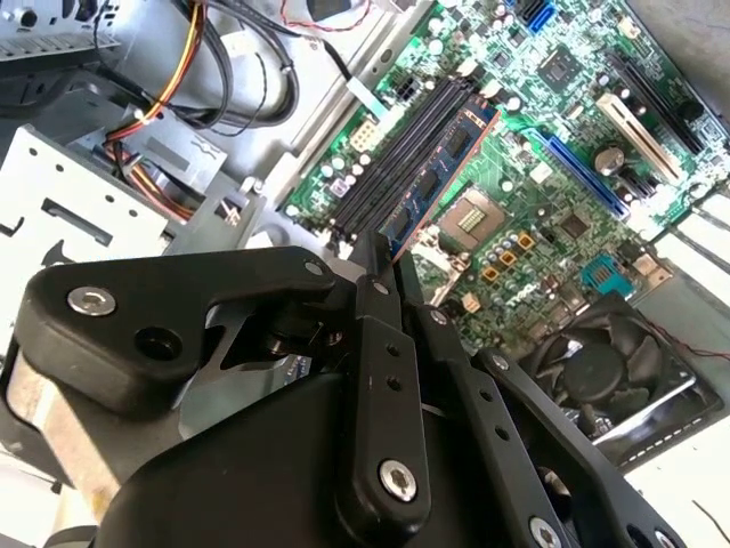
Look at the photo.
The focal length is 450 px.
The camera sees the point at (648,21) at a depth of 10.8 inches.
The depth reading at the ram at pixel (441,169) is 5.5 inches.
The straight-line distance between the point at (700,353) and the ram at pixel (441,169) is 9.4 inches.
